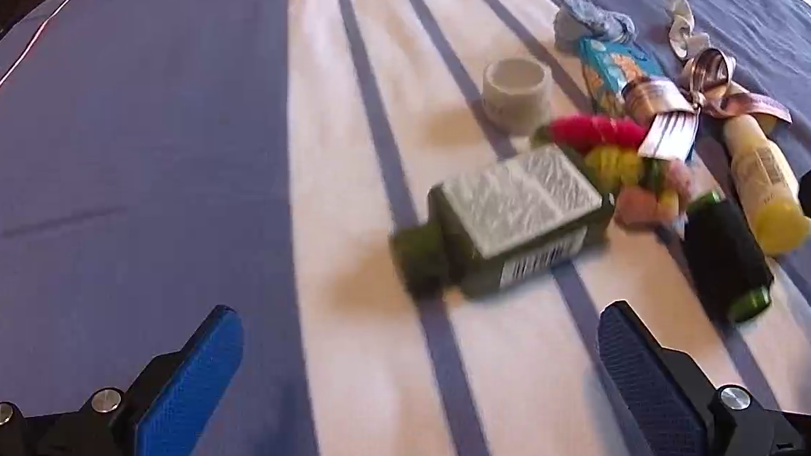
Would the black spool need a longer hook than the blue snack wrapper to pull it in to the camera?
Options: yes | no
Answer: no
Suppose a caption reads 'the blue snack wrapper appears on the right side of the yellow bottle at <765, 186>'. Is the caption in error?
Options: no | yes
Answer: yes
If the arm slides the yellow bottle at <765, 186> to the left in the image, does that move it toward or away from the dark green bottle at <505, 221>?
Options: toward | away from
Answer: toward
If you push the blue snack wrapper toward the centre of the photo, on which side of it are you, right or left?
Options: left | right
Answer: right
Reading the picture as a north-up map, is the yellow bottle at <765, 186> further north than the blue snack wrapper?
Options: no | yes
Answer: no
